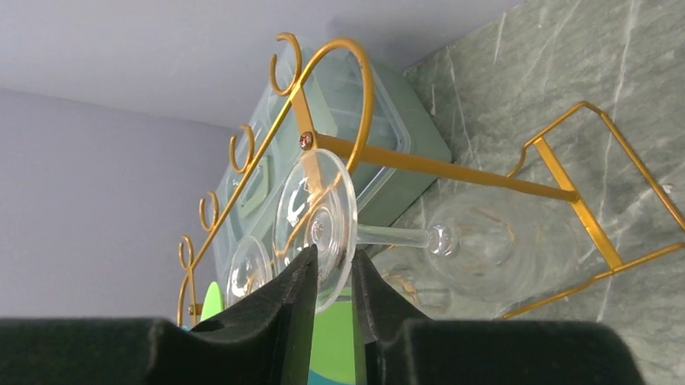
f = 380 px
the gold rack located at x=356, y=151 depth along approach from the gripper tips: 0.036 m
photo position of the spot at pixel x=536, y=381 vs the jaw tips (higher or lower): lower
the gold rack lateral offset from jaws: right by 0.009 m
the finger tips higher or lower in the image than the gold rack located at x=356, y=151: lower
